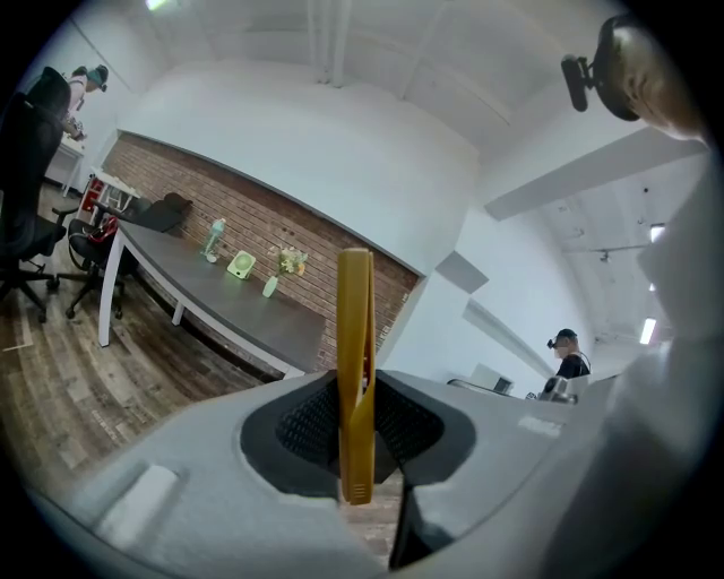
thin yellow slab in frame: Yes.
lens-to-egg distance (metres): Not in the image.
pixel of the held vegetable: Not in the image.
